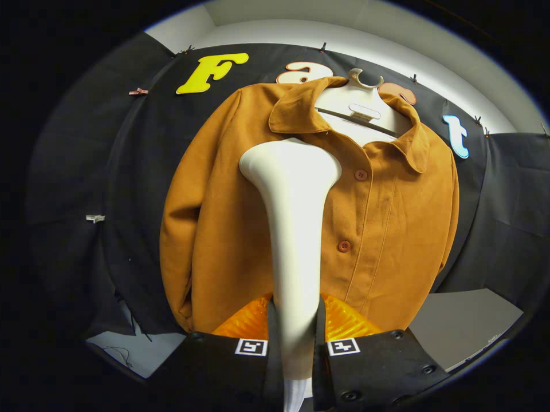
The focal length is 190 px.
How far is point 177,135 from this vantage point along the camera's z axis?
23.60 inches

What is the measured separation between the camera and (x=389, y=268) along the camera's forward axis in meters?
0.197

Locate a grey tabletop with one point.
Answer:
(466,323)

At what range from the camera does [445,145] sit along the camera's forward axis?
0.208 meters

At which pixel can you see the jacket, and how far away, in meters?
(386, 229), 0.199 meters

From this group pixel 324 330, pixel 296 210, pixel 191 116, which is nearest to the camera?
pixel 324 330

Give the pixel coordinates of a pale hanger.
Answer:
(364, 100)

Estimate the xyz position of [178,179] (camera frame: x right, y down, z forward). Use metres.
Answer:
(-0.123, -0.039, 0.213)

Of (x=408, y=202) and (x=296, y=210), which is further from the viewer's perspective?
(x=408, y=202)

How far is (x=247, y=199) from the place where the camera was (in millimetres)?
205

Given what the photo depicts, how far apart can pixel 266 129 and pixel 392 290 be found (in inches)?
11.64

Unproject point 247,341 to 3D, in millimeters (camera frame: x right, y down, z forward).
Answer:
(-16, 71, 64)

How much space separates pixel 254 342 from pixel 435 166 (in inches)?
12.33

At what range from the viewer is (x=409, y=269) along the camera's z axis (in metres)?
0.193

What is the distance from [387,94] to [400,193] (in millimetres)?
211

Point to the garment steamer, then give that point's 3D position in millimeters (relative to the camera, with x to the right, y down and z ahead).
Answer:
(294, 229), at (13, 17, 119)

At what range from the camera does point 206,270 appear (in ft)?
0.668

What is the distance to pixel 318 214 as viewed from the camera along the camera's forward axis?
5.09 inches

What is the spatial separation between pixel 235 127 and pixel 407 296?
354mm

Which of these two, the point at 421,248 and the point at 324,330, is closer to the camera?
the point at 324,330

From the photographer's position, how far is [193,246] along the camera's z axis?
0.213 m
